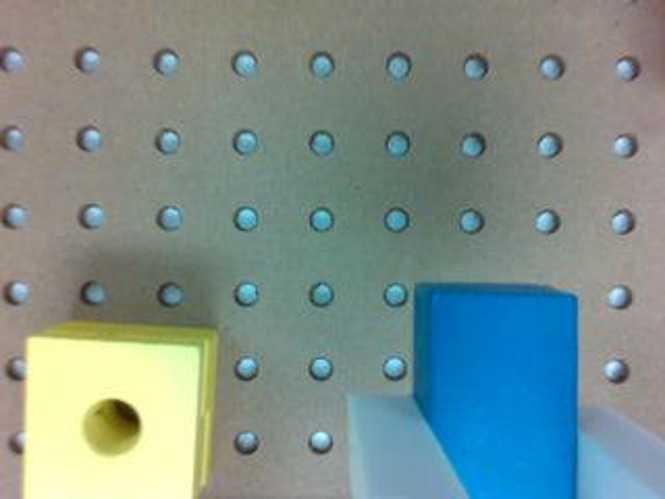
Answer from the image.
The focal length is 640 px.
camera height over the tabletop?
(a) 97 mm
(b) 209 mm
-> (b)
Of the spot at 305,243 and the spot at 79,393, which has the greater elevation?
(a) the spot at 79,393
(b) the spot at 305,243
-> (a)
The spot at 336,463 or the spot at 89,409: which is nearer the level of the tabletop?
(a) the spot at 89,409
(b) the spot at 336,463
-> (b)
